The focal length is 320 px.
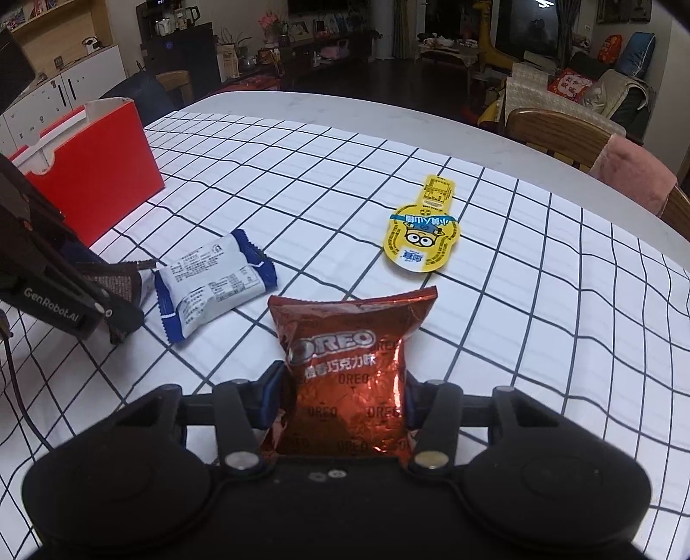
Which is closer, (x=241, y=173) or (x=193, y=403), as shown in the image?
(x=193, y=403)

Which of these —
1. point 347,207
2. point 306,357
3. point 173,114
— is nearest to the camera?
point 306,357

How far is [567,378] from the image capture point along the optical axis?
15.2 centimetres

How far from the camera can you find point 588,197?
0.868 ft

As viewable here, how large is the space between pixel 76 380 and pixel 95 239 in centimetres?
15.6

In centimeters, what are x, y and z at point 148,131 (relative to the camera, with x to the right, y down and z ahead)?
(-32.8, -28.1, 43.2)

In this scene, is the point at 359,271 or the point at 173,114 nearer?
the point at 359,271

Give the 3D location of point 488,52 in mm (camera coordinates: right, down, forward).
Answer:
(1912, -3065, 2877)

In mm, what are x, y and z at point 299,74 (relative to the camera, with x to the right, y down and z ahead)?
(-363, -2101, 2544)

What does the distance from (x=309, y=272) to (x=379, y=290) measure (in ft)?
0.156

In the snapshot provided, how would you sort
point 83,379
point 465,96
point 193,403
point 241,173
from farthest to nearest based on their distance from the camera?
point 465,96 > point 241,173 > point 83,379 > point 193,403

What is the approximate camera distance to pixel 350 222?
0.240 m

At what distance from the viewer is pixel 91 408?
5.93 inches

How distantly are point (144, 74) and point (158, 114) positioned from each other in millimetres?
184

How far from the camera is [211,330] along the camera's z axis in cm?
18.5

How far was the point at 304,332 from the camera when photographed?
0.390 ft

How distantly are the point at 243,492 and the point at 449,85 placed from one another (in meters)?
3.630

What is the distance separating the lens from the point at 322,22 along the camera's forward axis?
8.843 ft

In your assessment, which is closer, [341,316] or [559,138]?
[341,316]

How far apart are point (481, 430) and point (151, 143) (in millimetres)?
528

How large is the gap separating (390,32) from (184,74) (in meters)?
3.920

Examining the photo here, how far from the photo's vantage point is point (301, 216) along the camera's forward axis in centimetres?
24.8

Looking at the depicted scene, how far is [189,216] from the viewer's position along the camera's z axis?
0.853 feet
